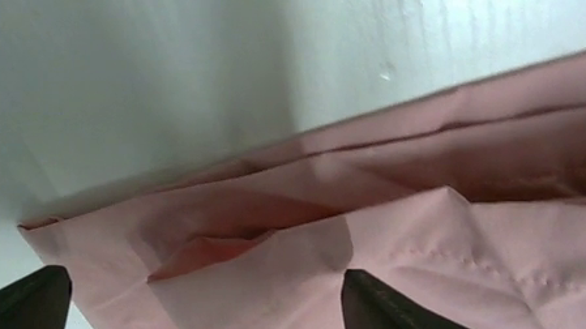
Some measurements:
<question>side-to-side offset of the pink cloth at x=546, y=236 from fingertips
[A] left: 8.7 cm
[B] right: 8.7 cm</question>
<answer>[B] right: 8.7 cm</answer>
